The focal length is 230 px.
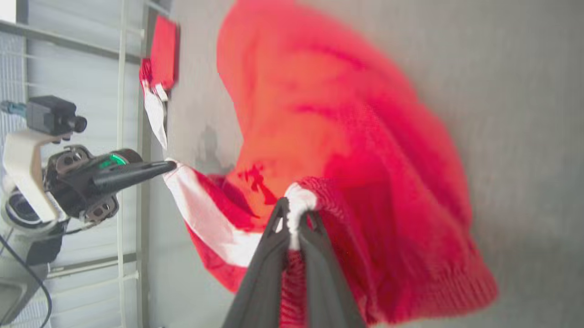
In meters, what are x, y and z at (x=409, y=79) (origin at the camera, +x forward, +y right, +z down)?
(0.135, 0.072, -0.050)

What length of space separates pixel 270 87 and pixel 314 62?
5.1 centimetres

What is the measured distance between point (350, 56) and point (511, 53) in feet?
0.278

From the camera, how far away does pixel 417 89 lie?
133mm

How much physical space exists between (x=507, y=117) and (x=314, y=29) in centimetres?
13.6

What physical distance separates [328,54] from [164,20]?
0.424 m

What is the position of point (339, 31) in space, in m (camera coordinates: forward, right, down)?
(0.162, 0.035, -0.095)

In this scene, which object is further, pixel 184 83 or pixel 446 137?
pixel 184 83

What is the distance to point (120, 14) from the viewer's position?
4.524ft

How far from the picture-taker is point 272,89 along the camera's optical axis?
202 millimetres

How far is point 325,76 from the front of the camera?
6.36 inches

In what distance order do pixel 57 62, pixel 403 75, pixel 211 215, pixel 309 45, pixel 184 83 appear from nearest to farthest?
pixel 403 75 < pixel 309 45 < pixel 211 215 < pixel 184 83 < pixel 57 62

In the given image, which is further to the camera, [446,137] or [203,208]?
[203,208]

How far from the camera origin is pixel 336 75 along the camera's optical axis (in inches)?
6.13

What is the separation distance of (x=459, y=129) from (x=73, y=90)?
1932 mm

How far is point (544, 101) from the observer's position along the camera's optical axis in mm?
97

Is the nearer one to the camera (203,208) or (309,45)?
(309,45)

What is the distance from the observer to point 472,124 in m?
0.115

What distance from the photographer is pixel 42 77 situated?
4.057 feet

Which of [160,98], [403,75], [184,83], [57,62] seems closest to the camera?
[403,75]

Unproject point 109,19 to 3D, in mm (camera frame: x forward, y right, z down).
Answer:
(1353, -1125, -895)

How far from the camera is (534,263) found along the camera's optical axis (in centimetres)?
10.0

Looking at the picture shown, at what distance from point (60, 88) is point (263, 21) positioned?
1.773m
